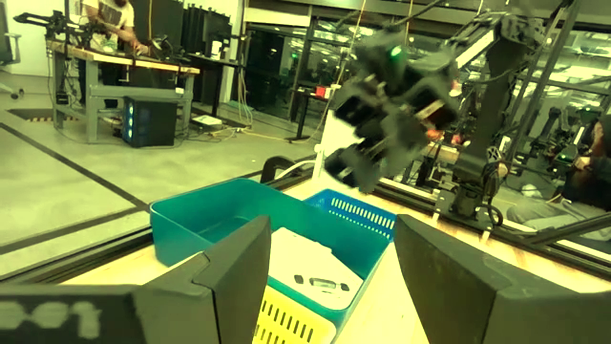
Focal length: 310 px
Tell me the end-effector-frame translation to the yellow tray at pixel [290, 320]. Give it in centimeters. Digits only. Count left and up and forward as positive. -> (+2.5, -15.6, +11.4)
